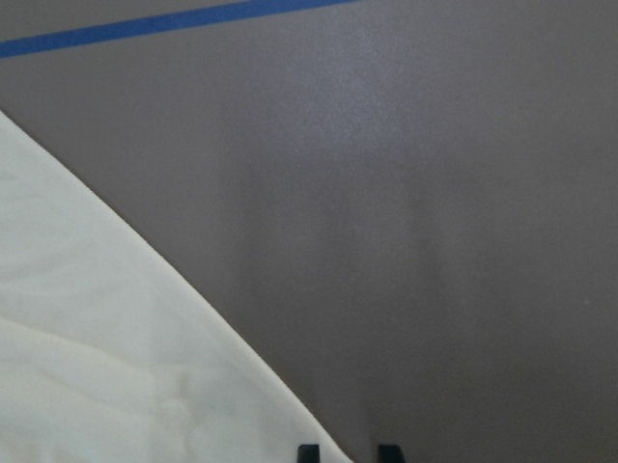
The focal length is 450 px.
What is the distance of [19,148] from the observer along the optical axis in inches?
8.32

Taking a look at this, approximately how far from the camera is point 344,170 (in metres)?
0.188

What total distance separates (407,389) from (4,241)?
0.184 metres

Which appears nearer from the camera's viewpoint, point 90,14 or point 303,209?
point 303,209

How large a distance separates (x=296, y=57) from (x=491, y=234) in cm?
11.6

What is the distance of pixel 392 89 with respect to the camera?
19.5cm

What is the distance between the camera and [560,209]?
17.3 cm

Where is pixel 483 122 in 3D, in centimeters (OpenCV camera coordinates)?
(7.2, -4.5, 18.6)

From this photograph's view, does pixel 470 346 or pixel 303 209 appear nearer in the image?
pixel 470 346

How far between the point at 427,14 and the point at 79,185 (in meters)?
0.176

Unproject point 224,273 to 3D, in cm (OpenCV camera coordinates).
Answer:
(-3.5, 1.8, 18.3)

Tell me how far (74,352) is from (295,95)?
0.143m

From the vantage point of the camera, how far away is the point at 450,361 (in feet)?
0.535

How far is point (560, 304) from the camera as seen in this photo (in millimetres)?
164

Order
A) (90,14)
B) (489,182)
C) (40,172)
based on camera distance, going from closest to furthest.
(489,182), (40,172), (90,14)

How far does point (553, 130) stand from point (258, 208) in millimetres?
125

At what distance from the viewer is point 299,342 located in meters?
0.172

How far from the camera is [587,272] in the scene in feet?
0.543

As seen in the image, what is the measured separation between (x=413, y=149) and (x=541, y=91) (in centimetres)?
5.8

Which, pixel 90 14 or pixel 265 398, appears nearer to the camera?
pixel 265 398

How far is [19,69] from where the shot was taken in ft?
0.736

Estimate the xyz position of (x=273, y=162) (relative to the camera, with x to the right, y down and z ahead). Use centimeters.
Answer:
(-1.6, -2.9, 19.3)

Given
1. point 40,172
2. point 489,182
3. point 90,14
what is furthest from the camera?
point 90,14
